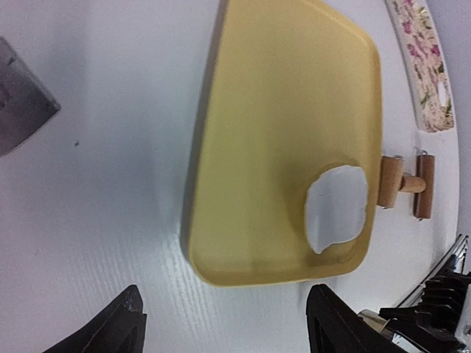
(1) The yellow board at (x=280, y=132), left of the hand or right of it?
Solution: right
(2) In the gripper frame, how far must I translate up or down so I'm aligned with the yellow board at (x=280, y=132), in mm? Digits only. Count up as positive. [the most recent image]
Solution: 23
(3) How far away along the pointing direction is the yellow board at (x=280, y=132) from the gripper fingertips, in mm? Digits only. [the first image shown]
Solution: 155
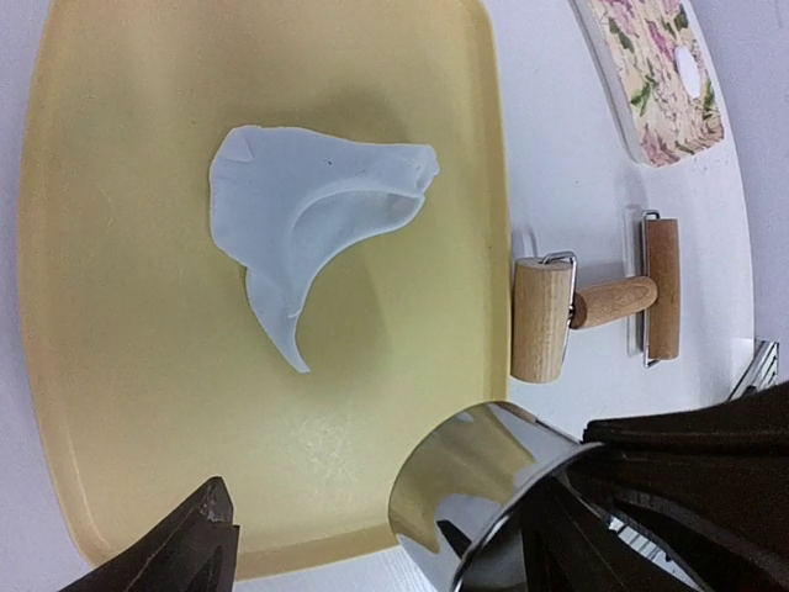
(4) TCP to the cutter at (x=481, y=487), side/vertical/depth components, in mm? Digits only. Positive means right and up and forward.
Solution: (21, 12, -6)
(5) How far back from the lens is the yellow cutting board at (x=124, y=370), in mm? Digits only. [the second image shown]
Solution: 146
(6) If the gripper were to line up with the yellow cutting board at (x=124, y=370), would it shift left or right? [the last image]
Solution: left
